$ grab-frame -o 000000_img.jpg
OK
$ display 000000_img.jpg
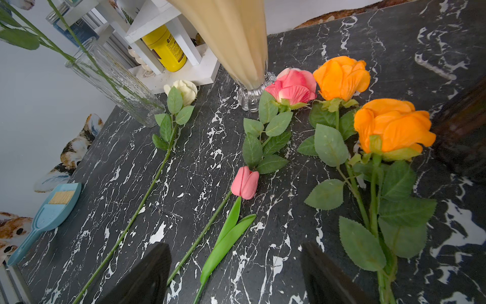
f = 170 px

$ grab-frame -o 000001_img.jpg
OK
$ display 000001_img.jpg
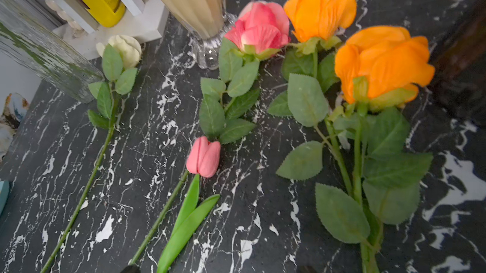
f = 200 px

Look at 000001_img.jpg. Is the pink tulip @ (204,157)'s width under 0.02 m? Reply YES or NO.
NO
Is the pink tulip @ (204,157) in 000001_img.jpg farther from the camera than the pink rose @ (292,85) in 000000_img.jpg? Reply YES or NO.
NO
